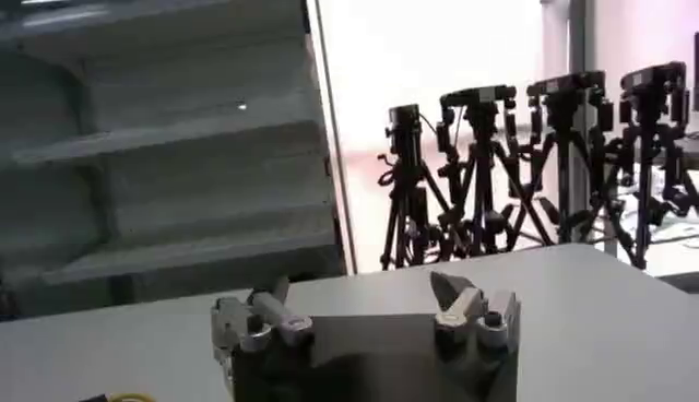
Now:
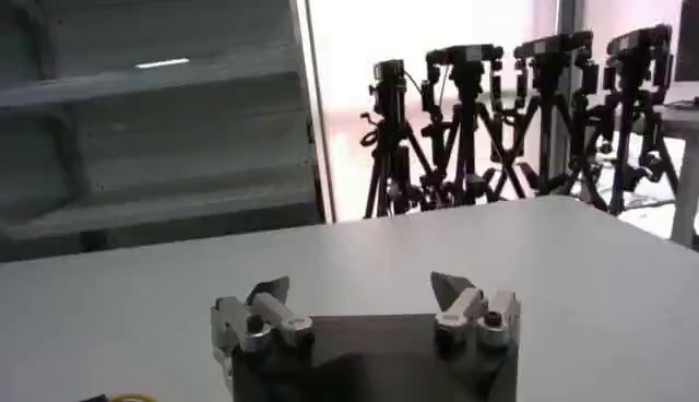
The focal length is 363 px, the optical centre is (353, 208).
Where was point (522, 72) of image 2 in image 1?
[536, 109]
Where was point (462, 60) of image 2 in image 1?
[476, 101]
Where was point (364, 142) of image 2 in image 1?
[381, 182]
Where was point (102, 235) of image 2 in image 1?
[128, 276]
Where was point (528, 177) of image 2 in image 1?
[548, 212]
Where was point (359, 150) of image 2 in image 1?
[377, 189]
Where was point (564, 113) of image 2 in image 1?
[581, 148]
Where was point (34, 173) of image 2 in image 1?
[69, 219]
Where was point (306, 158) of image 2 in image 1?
[324, 200]
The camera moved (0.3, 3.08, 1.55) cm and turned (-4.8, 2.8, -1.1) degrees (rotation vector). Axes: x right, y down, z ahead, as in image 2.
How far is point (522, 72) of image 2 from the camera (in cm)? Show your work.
Match in image 1: (536, 109)
Lens distortion: small
Corrected for the turn = (536, 109) rotated by (4.8, -2.8, 1.1) degrees = (521, 82)
Disparity in y = 82 − 72 = 10 px
Pixels from centre = 82 − 208 = -126 px
Depth = (focal length × move down − pixels from centre × move ahead) ÷ disparity = (363 × 3.08 − (-126) × 1.55) ÷ 10 = (1118.04 − (-195.3)) ÷ 10 = 1313.34 ÷ 10 = 131.3 cm
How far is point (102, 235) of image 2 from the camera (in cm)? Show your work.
Match in image 1: (128, 276)
Lens distortion: small
Corrected for the turn = (128, 276) rotated by (4.8, -2.8, 1.1) degrees = (105, 242)
Disparity in y = 242 − 235 = 7 px, too small to triangulate
Depth by eye ≈ 138.5 cm
